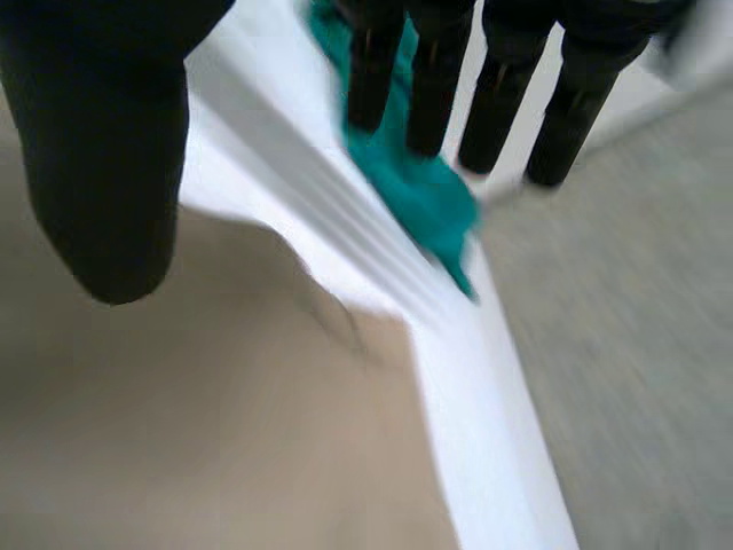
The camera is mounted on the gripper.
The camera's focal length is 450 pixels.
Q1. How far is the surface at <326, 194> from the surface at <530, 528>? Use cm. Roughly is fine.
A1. Around 36 cm.

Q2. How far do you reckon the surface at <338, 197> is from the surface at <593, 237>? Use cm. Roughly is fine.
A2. About 56 cm apart.

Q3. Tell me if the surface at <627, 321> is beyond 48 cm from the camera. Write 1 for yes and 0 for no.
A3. 1

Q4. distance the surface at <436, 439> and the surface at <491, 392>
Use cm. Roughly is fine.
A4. 19 cm

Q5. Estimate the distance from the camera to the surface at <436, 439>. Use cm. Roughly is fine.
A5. That's 32 cm.

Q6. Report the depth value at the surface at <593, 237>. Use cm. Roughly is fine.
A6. Maybe 74 cm.

